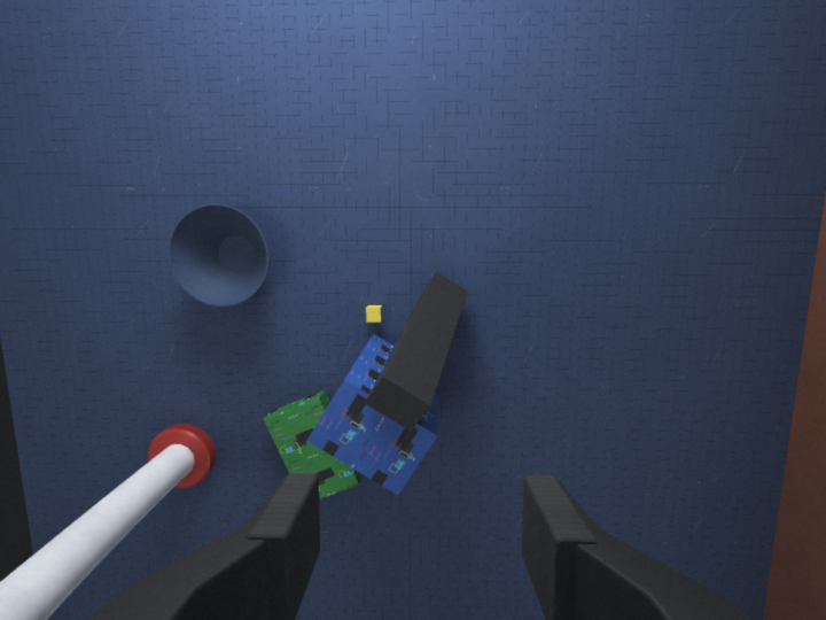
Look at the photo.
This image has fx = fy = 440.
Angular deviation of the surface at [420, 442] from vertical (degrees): 90
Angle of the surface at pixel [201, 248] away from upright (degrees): 38
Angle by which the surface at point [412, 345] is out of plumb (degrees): 22
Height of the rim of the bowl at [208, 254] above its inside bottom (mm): 53
